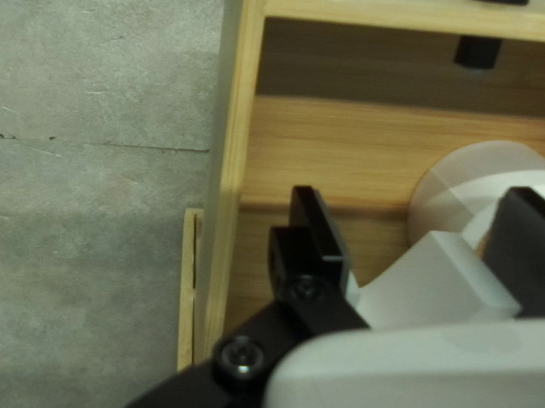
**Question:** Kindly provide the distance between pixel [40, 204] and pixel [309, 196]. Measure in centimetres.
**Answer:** 22.7

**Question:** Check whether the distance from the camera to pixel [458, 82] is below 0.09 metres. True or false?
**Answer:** False

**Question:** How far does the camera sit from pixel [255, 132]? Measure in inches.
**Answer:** 8.3

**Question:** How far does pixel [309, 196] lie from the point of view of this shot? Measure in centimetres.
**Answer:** 14.5

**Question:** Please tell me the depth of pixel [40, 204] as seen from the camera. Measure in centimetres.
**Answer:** 31.2

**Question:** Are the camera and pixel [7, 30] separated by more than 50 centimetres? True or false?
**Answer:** False

